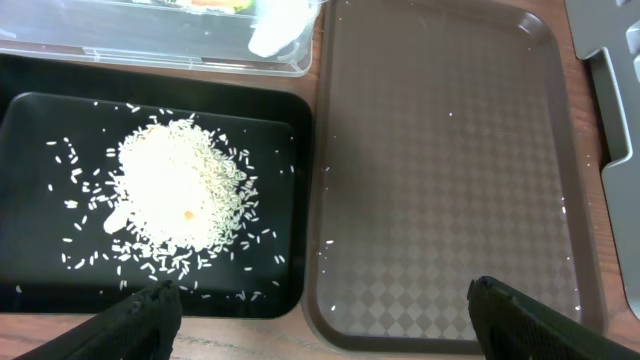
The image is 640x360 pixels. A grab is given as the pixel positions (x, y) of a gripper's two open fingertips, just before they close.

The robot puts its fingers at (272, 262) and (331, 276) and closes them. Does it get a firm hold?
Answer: Yes

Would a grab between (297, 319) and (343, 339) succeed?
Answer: No

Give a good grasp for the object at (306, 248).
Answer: [[281, 271], [311, 299]]

